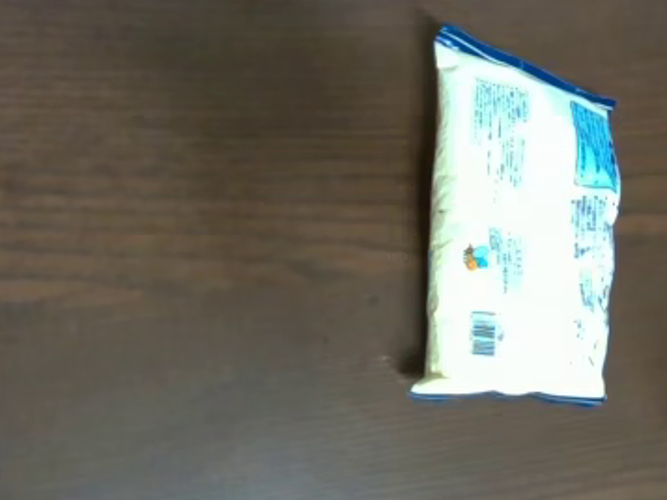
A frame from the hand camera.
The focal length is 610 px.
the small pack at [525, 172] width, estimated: 11 cm
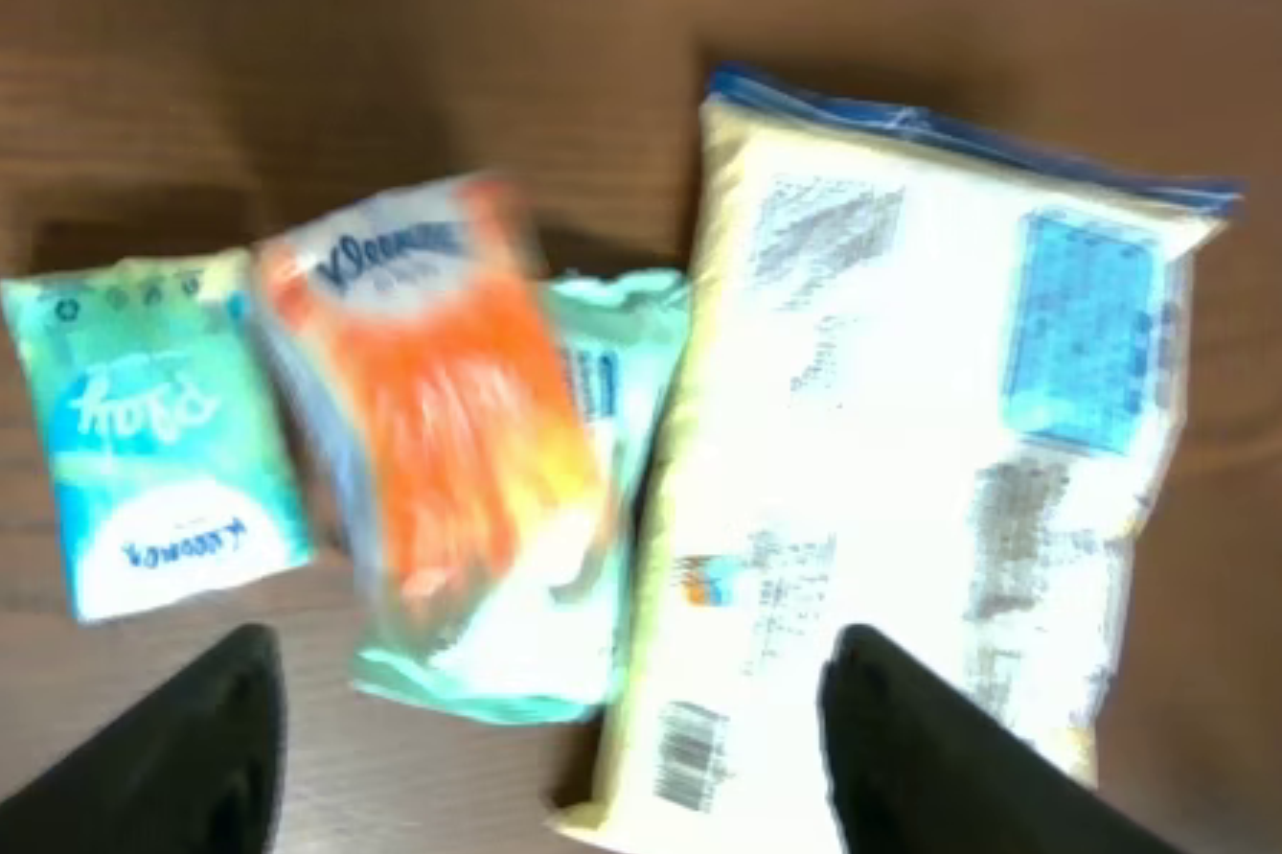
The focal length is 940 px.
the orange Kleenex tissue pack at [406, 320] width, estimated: 6 cm
